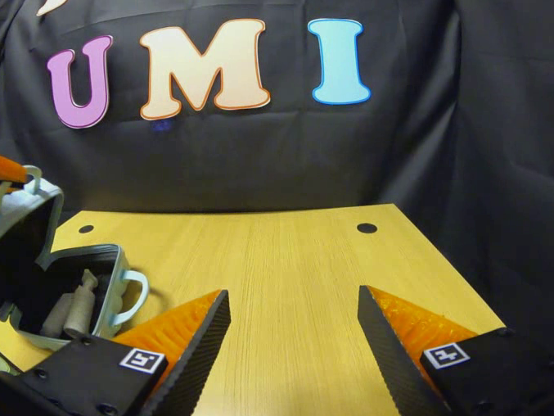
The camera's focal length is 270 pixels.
Taking depth into account, the spot at <359, 262> and the spot at <178, 149> are 0.595 m apart.
Taking depth into account, the spot at <360, 239> and the spot at <146, 107> are 0.728 m apart.
Taking depth into account, the spot at <172, 250> and the spot at <273, 178> are 0.370 m apart.
